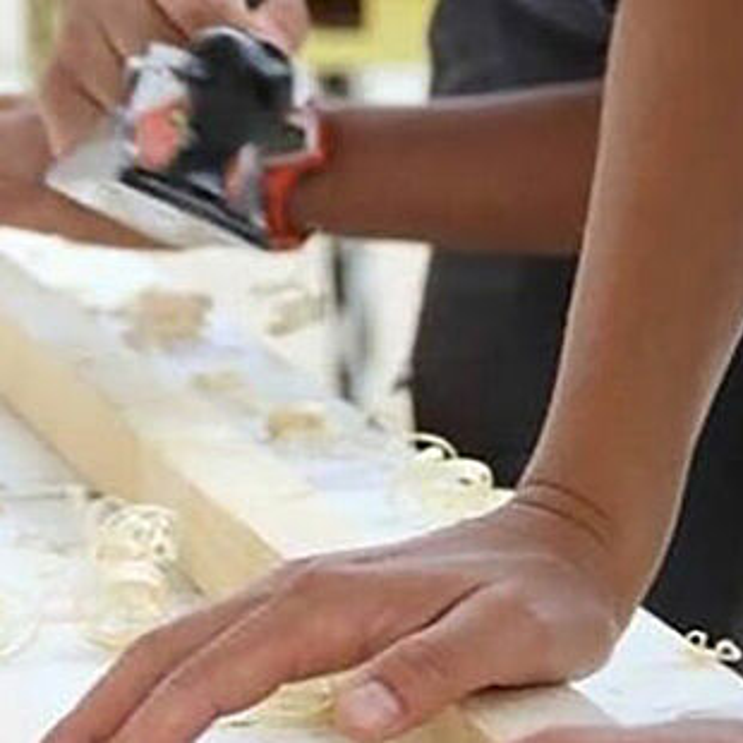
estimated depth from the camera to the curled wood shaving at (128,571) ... 1.74 m
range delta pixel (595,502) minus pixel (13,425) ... -0.37 m
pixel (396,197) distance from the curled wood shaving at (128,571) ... 0.34 m
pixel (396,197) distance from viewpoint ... 2.03 m
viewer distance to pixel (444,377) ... 2.18 m
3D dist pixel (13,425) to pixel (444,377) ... 0.25 m
